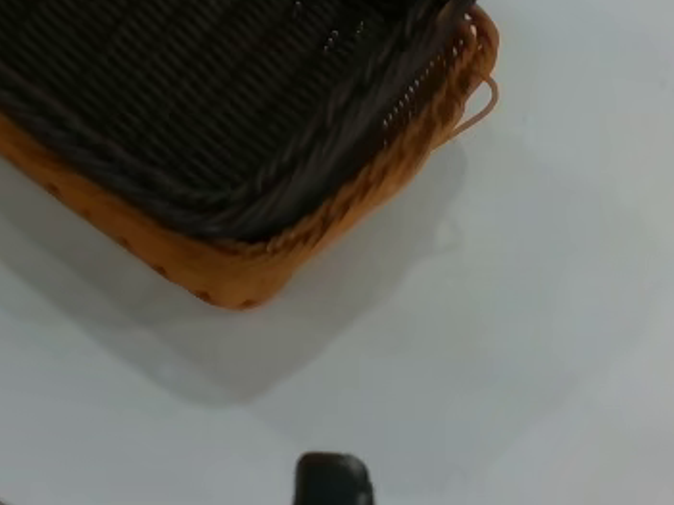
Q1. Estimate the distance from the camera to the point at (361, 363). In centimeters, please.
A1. about 52.1 centimetres

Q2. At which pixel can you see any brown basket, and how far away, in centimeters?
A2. (250, 265), 44.2 centimetres

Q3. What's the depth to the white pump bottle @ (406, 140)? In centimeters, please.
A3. I can't find the white pump bottle in this picture.

